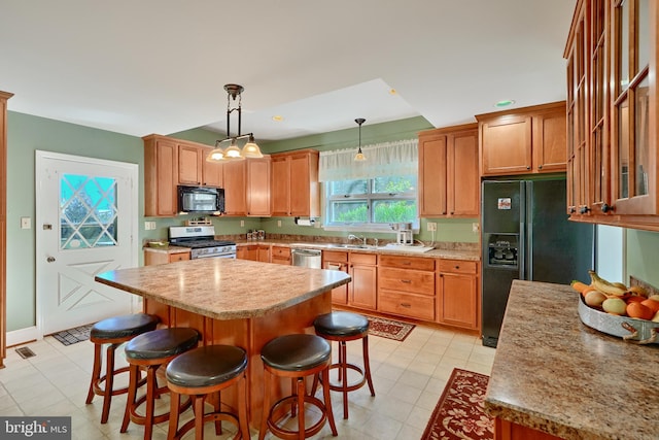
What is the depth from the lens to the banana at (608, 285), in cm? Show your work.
Edges: (588, 272), (626, 293)
Physical size across the view ≈ 19.5 cm
Size in pixels = √((626 − 588)² + (293 − 272)²) = 43 px
Focal length ≈ 300 px
Distance = focal length × physical size / size in pixels = 300 × 19.5 / 43 = 136.0 cm
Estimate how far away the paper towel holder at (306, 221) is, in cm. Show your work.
Edges: (294, 221), (316, 222)
Physical size across the view ≈ 36.7 cm
Size in pixels = √((316 − 294)² + (222 − 221)²) = 22 px
Distance = focal length × physical size / size in pixels = 300 × 36.7 / 22 = 500.5 cm
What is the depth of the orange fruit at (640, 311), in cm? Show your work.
Edges: (626, 309), (658, 309)
Physical size across the view ≈ 11.9 cm
Size in pixels = 658 − 626 = 32 px
Distance = focal length × physical size / size in pixels = 300 × 11.9 / 32 = 111.6 cm
